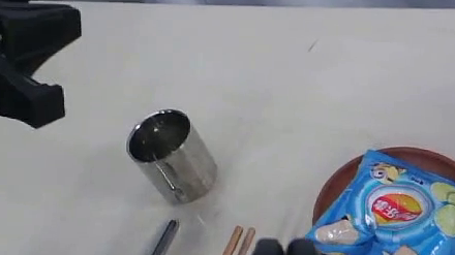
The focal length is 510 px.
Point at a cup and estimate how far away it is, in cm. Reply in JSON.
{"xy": [167, 148], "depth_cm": 53.6}
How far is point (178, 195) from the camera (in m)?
0.522
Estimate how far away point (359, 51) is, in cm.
60.9
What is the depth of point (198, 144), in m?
0.512
